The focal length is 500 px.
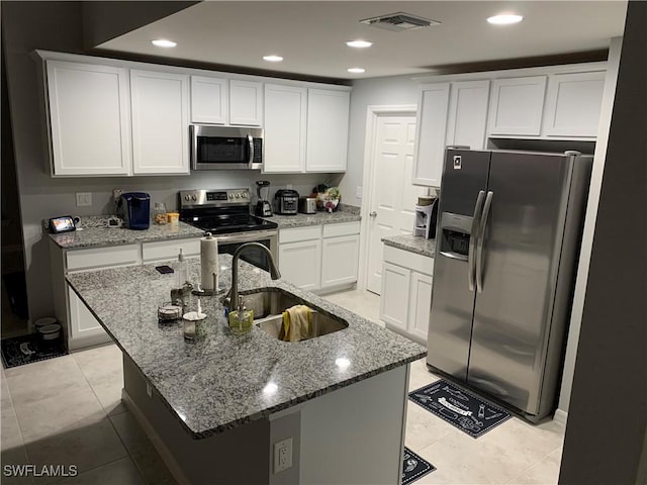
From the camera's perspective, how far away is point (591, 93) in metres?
3.11

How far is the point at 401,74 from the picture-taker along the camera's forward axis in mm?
4781

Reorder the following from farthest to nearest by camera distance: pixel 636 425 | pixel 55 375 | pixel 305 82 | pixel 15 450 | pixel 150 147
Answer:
1. pixel 305 82
2. pixel 150 147
3. pixel 55 375
4. pixel 15 450
5. pixel 636 425

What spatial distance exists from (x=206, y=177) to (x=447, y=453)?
3363mm

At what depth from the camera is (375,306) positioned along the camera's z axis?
525 centimetres

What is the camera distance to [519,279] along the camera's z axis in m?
3.14

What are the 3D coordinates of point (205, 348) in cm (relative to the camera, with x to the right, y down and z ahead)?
(-48, 43, 204)

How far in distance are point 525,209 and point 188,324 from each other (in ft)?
6.90

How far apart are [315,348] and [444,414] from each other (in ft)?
5.29

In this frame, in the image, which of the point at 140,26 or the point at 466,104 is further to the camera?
the point at 466,104

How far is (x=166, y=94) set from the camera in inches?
168

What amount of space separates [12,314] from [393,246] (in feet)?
11.7

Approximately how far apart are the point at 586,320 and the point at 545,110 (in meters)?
3.15

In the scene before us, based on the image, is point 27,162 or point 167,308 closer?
point 167,308

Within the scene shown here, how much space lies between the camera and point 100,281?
278cm

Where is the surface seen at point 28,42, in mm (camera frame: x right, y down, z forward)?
(-2267, -1536, 3863)

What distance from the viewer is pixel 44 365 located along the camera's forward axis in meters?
3.76

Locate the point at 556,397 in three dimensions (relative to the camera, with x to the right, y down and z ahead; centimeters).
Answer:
(154, 102, 332)

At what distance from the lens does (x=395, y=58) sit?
12.1 ft

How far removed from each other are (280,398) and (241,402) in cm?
13

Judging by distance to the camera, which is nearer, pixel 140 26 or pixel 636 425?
pixel 636 425

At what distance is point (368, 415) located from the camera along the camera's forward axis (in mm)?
2094

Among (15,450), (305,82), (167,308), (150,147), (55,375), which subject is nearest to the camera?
(167,308)
